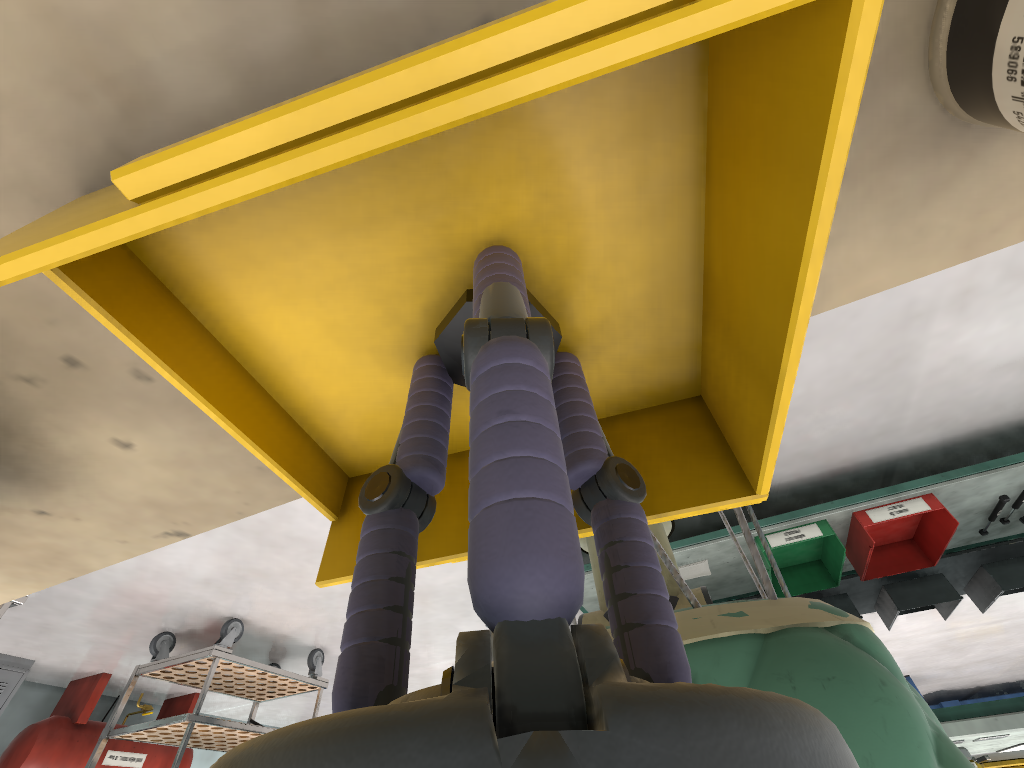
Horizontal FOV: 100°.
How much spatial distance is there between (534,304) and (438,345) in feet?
0.103

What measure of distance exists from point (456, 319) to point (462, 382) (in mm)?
24

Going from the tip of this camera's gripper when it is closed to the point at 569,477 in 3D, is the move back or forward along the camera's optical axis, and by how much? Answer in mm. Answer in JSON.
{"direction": "back", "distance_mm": 17}

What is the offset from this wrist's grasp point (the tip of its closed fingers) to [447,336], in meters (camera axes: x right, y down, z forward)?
(-0.015, -0.007, -0.004)

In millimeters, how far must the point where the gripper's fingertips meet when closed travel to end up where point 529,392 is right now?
68

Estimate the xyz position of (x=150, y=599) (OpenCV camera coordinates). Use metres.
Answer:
(-1.840, 1.097, 2.175)

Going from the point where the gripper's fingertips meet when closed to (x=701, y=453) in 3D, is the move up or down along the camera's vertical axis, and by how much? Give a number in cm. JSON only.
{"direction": "down", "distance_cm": 3.2}

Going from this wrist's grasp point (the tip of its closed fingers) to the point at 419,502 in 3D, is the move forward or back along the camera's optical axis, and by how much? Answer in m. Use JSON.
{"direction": "back", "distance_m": 0.022}

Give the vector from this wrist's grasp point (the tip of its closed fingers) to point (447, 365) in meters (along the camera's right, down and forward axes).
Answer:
(-0.016, 0.001, 0.004)

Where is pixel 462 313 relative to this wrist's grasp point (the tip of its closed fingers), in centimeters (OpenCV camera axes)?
(-1.0, -1.3, -0.8)

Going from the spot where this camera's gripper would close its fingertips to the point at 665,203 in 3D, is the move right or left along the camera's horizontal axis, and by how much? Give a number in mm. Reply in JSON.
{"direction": "right", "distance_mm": 45}

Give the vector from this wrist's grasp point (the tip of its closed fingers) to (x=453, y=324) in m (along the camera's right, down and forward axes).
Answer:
(-0.013, -0.010, -0.006)

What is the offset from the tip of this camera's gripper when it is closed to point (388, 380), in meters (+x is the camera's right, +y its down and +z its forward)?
(-0.040, 0.006, 0.022)

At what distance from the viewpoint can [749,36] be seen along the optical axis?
0.078 metres

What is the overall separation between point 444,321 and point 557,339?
0.035 metres

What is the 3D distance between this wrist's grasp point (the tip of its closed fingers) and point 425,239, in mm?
40

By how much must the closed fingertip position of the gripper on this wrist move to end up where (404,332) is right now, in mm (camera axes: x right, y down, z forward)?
(-31, -10, 8)

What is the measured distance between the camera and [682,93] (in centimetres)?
9.9

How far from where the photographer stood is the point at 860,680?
0.253 m

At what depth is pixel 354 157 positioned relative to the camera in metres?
0.062
